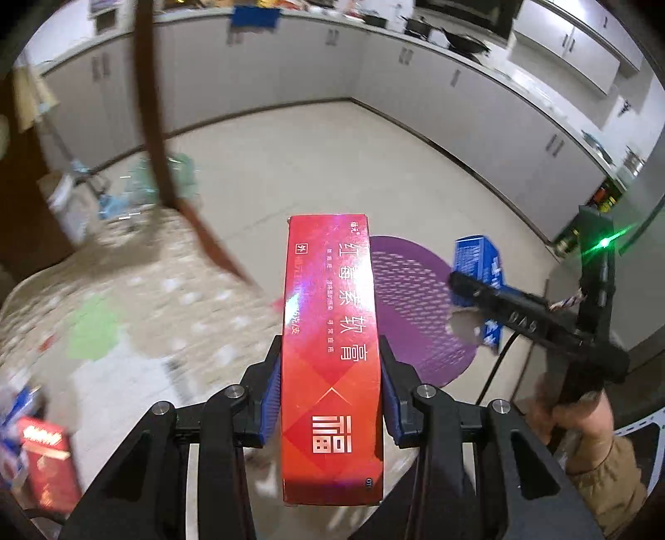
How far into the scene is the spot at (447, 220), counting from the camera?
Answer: About 44.6 in
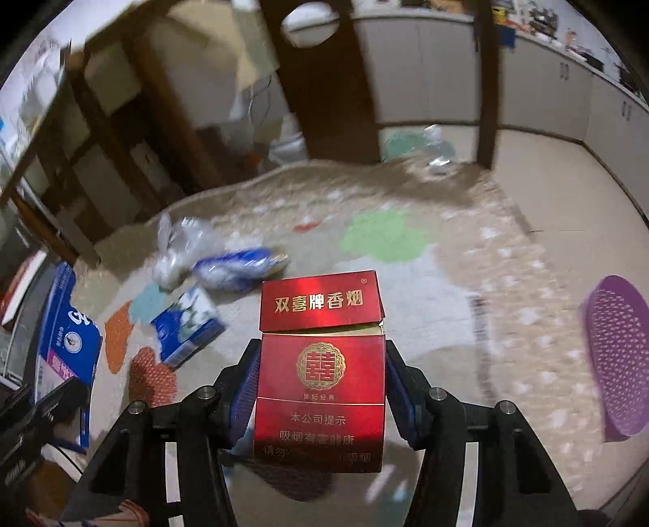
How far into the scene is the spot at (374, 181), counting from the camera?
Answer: About 11.1 in
